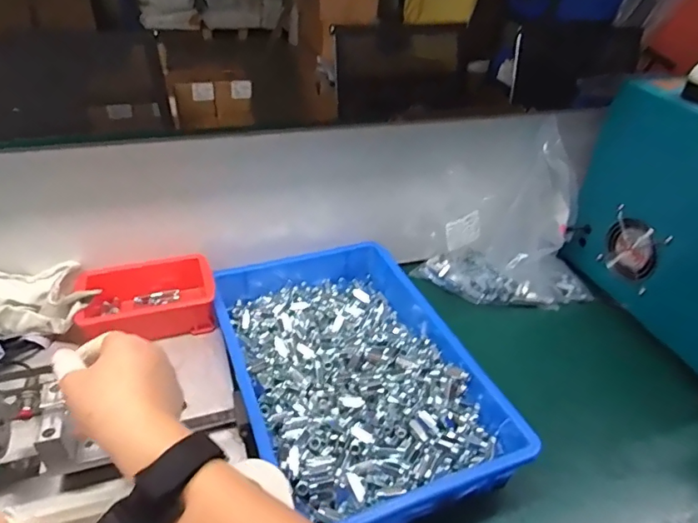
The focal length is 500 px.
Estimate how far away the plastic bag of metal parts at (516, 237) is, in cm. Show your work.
Endpoints: (551, 115), (550, 309)
Real size: about 26.8 cm
Apparent size = sqrt((551 - 550)^2 + (309 - 115)^2) = 194 px
Depth = focal length * real size / apparent size = 500 * 26.8 / 194 = 69.1 cm
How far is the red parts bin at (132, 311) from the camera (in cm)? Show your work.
Endpoints: (73, 319), (214, 297)
Real size: about 17.2 cm
Apparent size = sqrt((214 - 73)^2 + (319 - 297)^2) = 143 px
Depth = focal length * real size / apparent size = 500 * 17.2 / 143 = 60.1 cm
